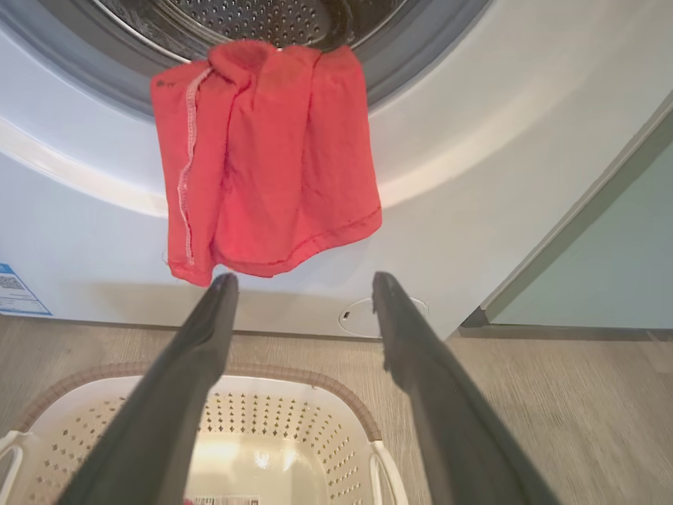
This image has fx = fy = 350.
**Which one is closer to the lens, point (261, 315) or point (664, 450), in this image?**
point (261, 315)

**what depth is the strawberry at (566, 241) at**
can't see any strawberry

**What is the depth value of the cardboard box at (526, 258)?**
not visible

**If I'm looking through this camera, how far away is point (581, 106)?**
roughly 230 millimetres

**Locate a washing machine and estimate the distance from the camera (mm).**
(499, 176), 273 millimetres

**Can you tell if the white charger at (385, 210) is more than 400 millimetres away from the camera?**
no white charger in this image

